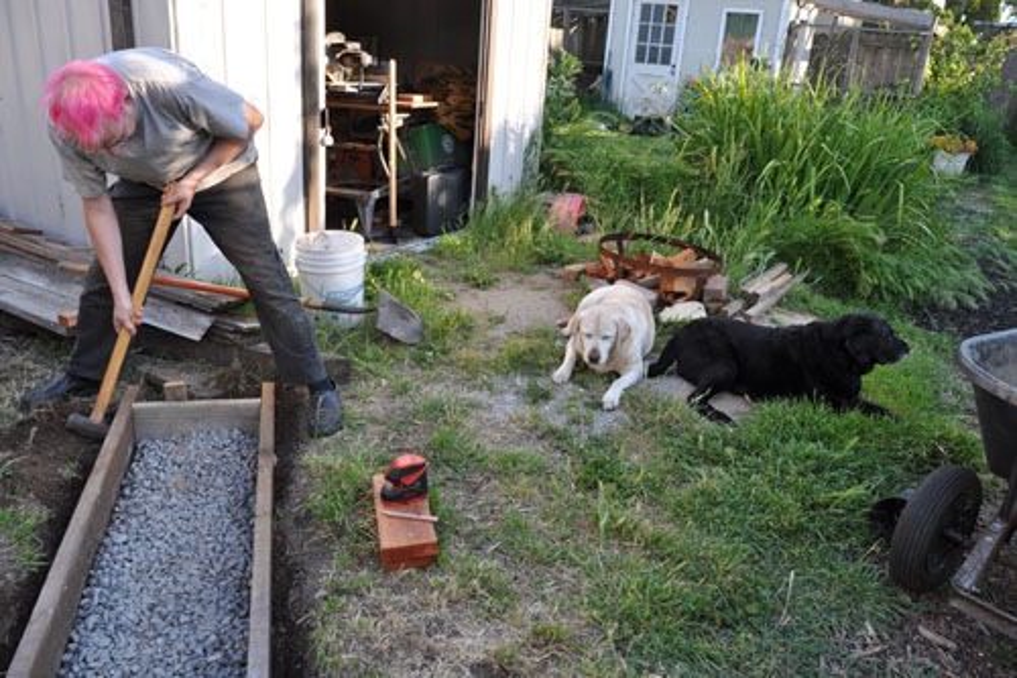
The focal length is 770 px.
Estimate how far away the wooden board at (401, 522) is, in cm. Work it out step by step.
Endpoints: (380, 473), (392, 571)
Real span ~ 32.0 cm
Span in pixels = sqrt((392 - 380)**2 + (571 - 473)**2) = 99 px
Depth = focal length * real span / span in pixels = 770 * 32.0 / 99 = 248.9 cm
